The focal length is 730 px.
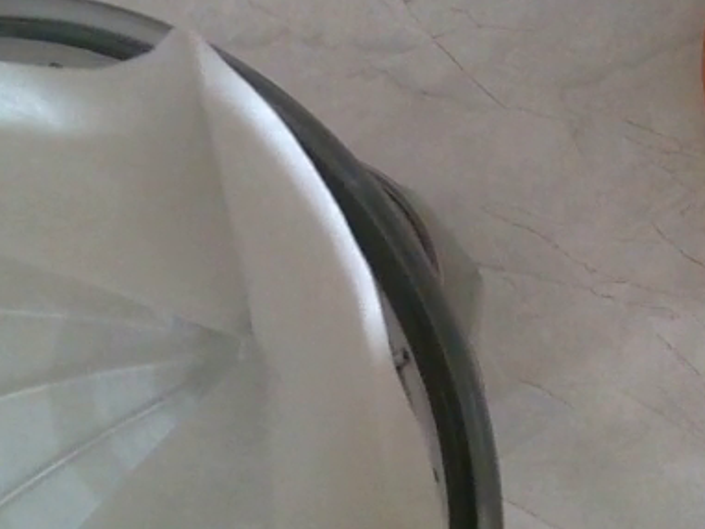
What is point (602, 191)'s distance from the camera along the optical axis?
0.733 ft

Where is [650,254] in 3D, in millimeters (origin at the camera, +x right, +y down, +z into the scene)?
(90, -3, 221)

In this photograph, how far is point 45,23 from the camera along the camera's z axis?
0.073 metres

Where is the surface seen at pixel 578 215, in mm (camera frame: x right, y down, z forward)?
(69, -15, 225)

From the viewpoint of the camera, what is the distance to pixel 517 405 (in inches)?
9.12

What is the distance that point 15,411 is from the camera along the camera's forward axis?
0.389 ft

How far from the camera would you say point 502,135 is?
0.229 m

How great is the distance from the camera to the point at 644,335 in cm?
22.3

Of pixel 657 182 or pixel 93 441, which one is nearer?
pixel 93 441

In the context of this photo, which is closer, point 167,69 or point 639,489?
point 167,69

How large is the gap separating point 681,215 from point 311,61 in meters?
0.124

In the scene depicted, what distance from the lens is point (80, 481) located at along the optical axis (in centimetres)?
12.4

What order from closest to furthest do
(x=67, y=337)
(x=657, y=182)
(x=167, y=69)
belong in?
(x=167, y=69) → (x=67, y=337) → (x=657, y=182)

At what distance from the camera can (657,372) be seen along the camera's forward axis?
222 mm

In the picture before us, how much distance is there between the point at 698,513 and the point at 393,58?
171 millimetres

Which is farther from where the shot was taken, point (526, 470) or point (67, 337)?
point (526, 470)

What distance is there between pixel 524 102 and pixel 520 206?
0.032 metres

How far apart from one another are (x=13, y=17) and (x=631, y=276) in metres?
0.193

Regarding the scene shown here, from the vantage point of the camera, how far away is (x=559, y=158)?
0.225m

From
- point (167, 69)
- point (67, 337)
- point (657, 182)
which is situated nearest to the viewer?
point (167, 69)

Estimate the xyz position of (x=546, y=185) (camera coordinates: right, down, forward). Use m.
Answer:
(0.060, -0.024, 0.227)
